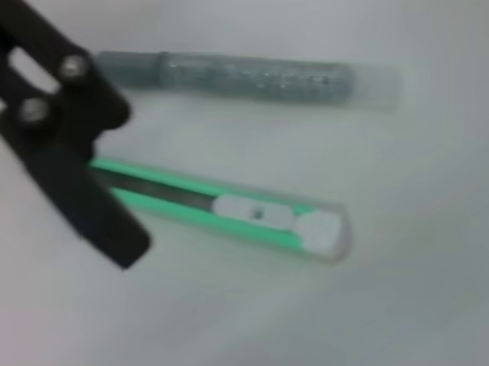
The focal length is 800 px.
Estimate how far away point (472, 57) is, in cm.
29.1
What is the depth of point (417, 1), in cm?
30.8
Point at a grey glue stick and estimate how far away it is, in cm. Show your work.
Location: (244, 80)
Opposite edges: (245, 98), (248, 57)
Apparent size = √((248 - 245)² + (98 - 57)²) = 41 px
Real size ≈ 1.6 cm
Distance = focal length × real size / apparent size = 800 × 1.6 / 41 = 31.2 cm
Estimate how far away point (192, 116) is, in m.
0.321
